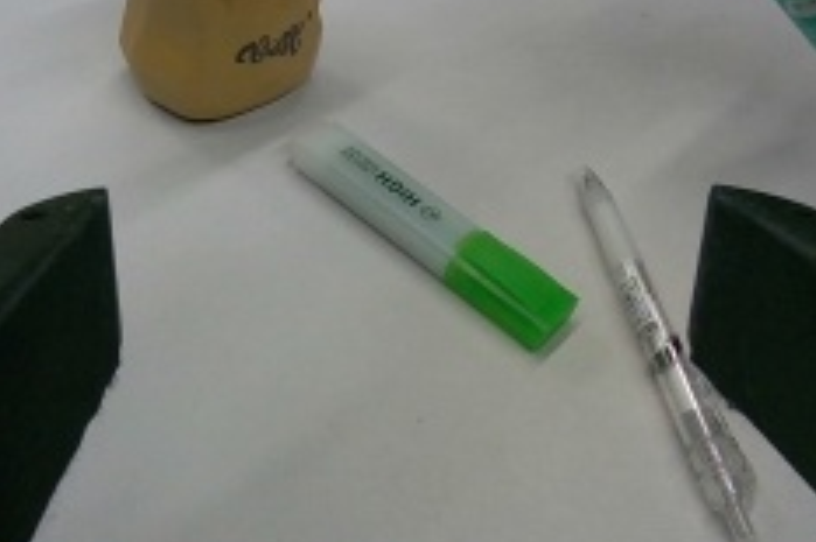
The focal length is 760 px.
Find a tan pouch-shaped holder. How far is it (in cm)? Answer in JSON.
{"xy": [218, 29], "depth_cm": 28.5}
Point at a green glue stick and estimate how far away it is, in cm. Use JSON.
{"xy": [523, 302], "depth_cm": 24.7}
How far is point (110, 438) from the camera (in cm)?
20.8
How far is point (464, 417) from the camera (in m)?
0.227
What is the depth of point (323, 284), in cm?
25.9
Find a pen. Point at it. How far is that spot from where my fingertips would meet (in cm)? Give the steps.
Where the fingertips would meet: pixel (411, 225), depth ≈ 11.4 cm
Pen: pixel (716, 459), depth ≈ 21.9 cm
Ahead = object depth - fingertip depth = 21.9 - 11.4 = 10.5 cm
Right of the fingertips ≈ 9.7 cm
Down from the fingertips ≈ 7.5 cm
Straight-line distance = √(ahead² + right² + down²) = √(10.5² + 9.7² + 7.5²) = 16.1 cm
